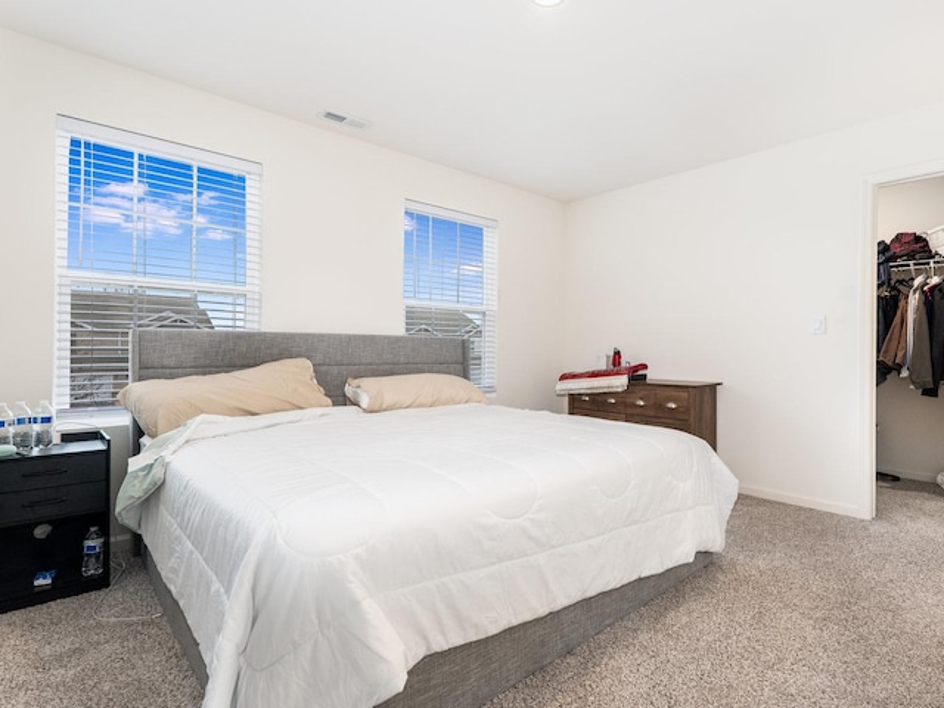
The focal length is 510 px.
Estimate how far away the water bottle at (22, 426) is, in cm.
211.5
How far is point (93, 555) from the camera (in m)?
2.180
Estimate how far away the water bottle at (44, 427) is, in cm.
216.8
